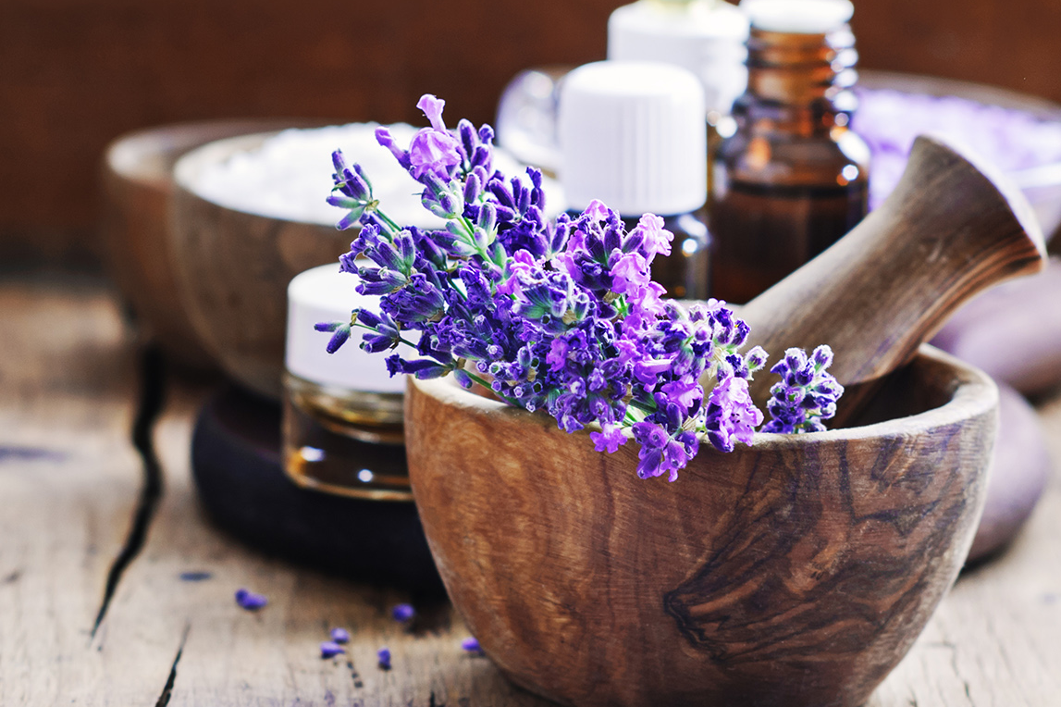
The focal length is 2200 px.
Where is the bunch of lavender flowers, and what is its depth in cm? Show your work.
Position in the image: (553, 309)
Opposite edges: (332, 194), (820, 427)
Size in pixels = √((820 − 332)² + (427 − 194)²) = 541 px
True size ≈ 8.3 cm
Distance from the camera = focal length × true size ÷ size in pixels = 2200 × 8.3 ÷ 541 = 33.8 cm
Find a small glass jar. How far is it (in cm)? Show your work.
Position in the image: (339, 397)
Opposite edges: (312, 269), (361, 499)
Size in pixels = √((361 − 312)² + (499 − 269)²) = 235 px
True size ≈ 4.5 cm
Distance from the camera = focal length × true size ÷ size in pixels = 2200 × 4.5 ÷ 235 = 42.1 cm
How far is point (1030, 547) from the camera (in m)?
0.45
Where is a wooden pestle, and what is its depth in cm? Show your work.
Position in the image: (898, 272)
Opposite edges: (751, 384), (1016, 187)
Size in pixels = √((1016 − 751)² + (384 − 187)²) = 330 px
True size ≈ 5.6 cm
Distance from the camera = focal length × true size ÷ size in pixels = 2200 × 5.6 ÷ 330 = 37.3 cm
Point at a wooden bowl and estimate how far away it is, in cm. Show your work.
Position in the image: (241, 270)
Opposite edges: (214, 142), (268, 396)
Size in pixels = √((268 − 214)² + (396 − 142)²) = 260 px
True size ≈ 5.4 cm
Distance from the camera = focal length × true size ÷ size in pixels = 2200 × 5.4 ÷ 260 = 45.7 cm
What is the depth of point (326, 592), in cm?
42.5
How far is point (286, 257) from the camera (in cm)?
45.1
